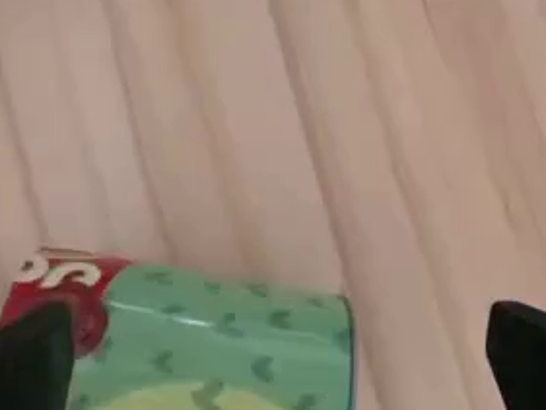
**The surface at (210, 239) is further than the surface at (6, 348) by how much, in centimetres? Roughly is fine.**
The front-to-back separation from the surface at (6, 348) back to the surface at (210, 239) is 13 cm.

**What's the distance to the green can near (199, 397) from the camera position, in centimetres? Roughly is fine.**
The estimated depth of the green can near (199, 397) from the camera is 14 cm.

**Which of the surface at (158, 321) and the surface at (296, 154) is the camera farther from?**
Comparing the surface at (296, 154) and the surface at (158, 321), the more distant object is the surface at (296, 154).

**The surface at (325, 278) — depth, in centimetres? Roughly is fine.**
By my estimate, the surface at (325, 278) is 22 cm from the camera.

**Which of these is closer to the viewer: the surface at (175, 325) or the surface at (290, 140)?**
Between the surface at (175, 325) and the surface at (290, 140), the one that comes first in depth is the surface at (175, 325).

